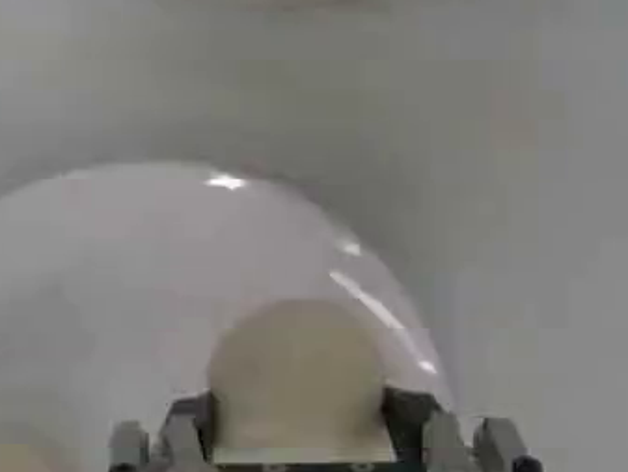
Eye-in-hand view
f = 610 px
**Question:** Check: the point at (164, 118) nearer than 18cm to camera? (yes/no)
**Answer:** No.

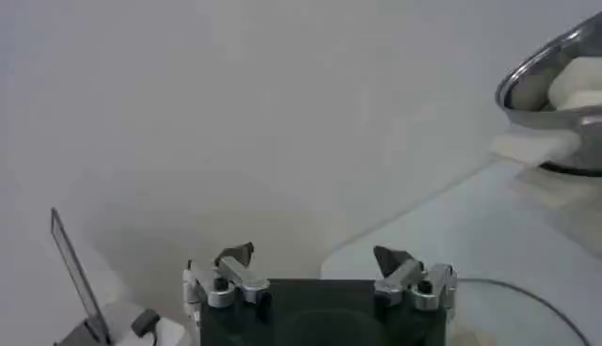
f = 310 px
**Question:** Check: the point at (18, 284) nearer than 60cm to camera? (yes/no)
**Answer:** No.

